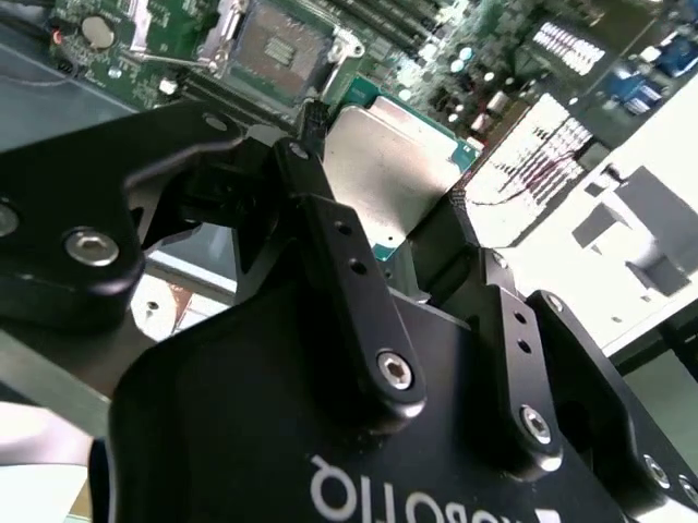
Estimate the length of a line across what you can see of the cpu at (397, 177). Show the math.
True size: about 4.5 cm
Edge pixels: (335, 122), (431, 208)
Size in the image = sqrt((431 - 335)^2 + (208 - 122)^2) = 129 px
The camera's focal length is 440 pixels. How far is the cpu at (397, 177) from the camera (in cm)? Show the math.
Depth = focal length * true size / size in the image = 440 * 4.5 / 129 = 15.3 cm
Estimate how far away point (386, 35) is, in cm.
29.4
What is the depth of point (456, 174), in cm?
15.0
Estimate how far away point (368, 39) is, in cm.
29.8
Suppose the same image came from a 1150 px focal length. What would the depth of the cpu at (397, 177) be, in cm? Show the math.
Depth = focal length * true size / size in the image = 1150 * 4.5 / 129 = 40.1 cm
